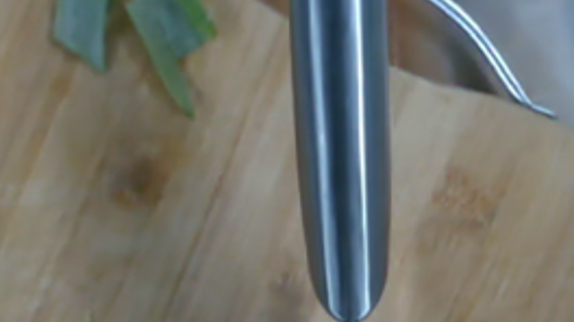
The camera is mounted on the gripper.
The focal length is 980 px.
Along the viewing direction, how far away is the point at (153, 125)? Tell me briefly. About 32.0 centimetres from the camera.
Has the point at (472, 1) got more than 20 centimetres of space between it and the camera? yep
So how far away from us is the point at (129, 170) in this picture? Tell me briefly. I'd estimate 32.0 centimetres.
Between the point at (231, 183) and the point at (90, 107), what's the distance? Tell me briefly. Approximately 5.1 centimetres.
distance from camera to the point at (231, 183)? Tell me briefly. It's about 31.6 centimetres away.
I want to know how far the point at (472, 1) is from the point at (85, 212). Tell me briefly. Best guess: 14.4 centimetres.
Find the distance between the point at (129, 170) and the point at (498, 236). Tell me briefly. Just about 12.0 centimetres.
